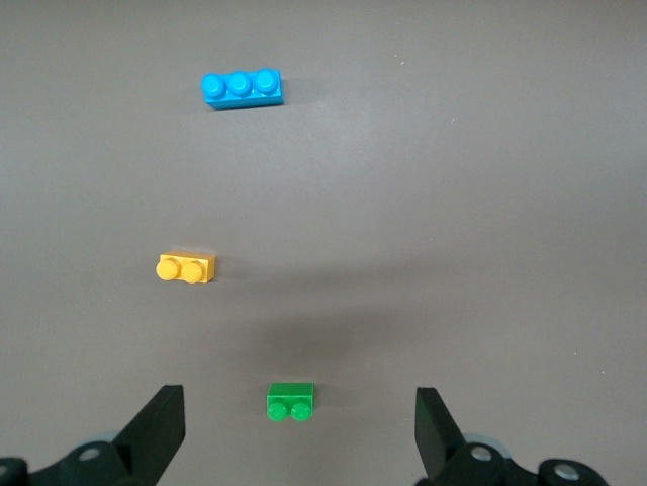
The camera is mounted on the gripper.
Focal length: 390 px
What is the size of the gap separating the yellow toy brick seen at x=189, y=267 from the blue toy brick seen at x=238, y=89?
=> 184mm
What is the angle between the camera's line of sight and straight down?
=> 8°
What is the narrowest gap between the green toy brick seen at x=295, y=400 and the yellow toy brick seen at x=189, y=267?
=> 172mm
